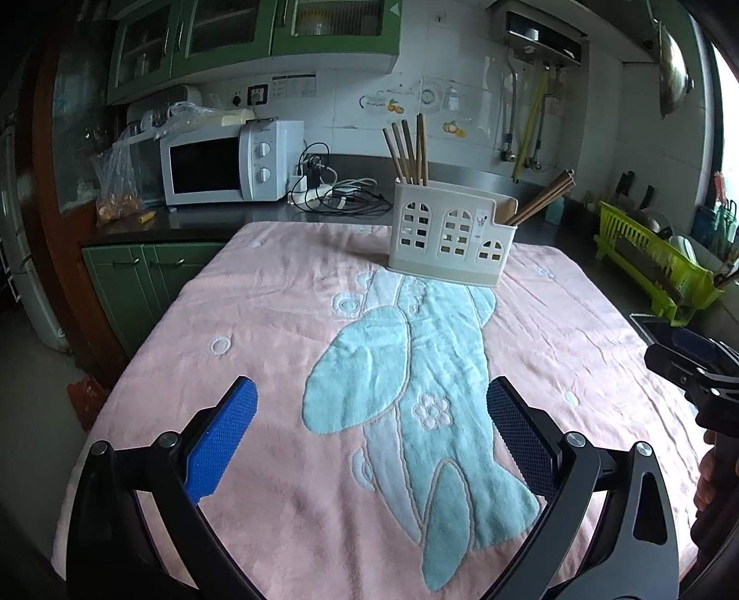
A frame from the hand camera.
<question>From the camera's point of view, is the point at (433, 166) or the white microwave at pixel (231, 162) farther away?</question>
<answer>point at (433, 166)</answer>
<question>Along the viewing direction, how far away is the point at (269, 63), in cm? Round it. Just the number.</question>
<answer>63</answer>
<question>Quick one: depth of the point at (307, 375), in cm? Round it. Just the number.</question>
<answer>27</answer>
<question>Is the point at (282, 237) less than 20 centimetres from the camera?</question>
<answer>No</answer>
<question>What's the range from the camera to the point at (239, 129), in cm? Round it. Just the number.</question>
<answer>64</answer>
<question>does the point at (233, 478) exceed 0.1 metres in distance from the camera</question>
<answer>Yes</answer>
